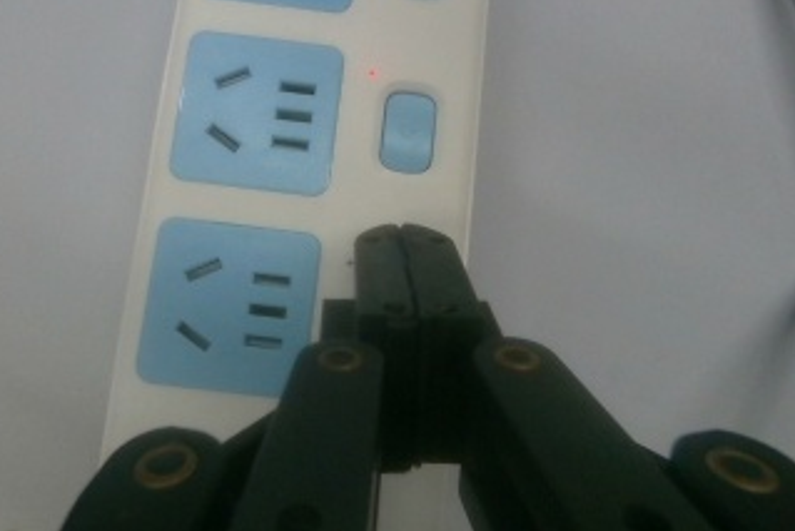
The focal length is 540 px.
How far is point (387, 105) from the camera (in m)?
0.119
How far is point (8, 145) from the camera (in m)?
0.144
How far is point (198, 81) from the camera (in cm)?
11.8
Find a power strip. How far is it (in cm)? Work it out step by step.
Position in the image: (317, 128)
Opposite edges: (149, 173), (467, 221)
Span in pixels = √((467 - 149)² + (221 - 173)²) = 322 px
Physical span ≈ 6.9 cm
Distance from the camera = focal length · physical span / span in pixels = 540 · 6.9 / 322 = 11.6 cm
